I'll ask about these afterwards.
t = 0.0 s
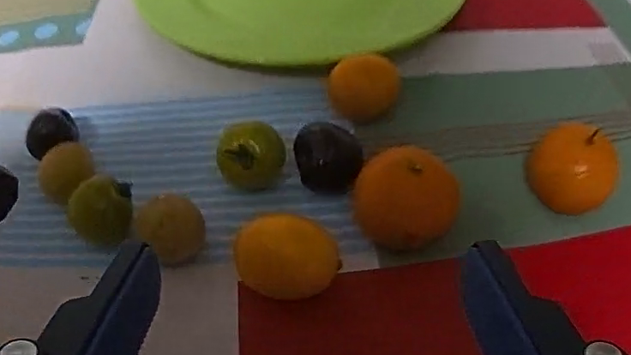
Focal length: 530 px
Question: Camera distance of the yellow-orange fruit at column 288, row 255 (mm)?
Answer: 176 mm

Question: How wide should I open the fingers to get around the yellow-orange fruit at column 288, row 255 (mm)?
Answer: 37 mm

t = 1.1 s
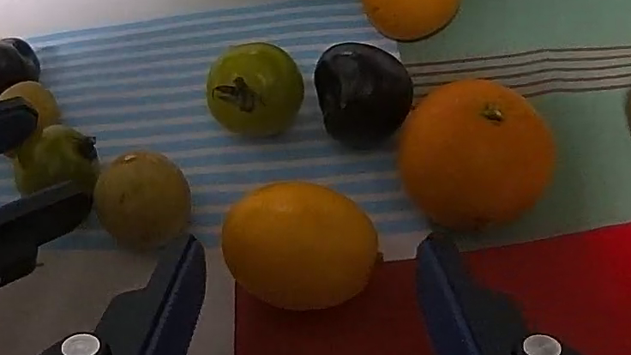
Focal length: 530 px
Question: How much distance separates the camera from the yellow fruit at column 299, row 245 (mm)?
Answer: 115 mm

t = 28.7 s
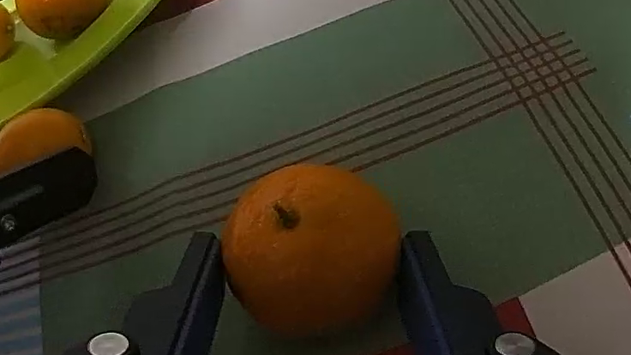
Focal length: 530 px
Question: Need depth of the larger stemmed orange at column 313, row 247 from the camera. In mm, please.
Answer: 101 mm

